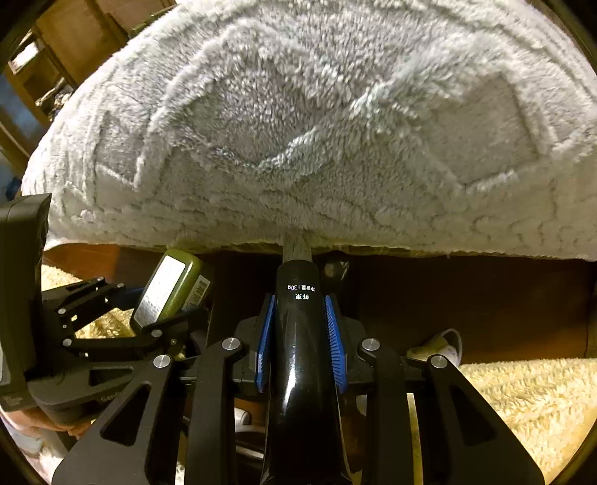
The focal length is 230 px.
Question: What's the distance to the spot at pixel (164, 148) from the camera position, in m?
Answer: 0.095 m

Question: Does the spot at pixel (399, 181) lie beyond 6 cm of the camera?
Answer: Yes

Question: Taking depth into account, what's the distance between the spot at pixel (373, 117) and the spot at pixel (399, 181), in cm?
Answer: 3.3 cm

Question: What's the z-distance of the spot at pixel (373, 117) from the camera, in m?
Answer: 0.070 m

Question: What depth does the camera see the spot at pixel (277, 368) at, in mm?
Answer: 80 mm

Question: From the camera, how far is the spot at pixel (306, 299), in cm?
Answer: 10.3 cm

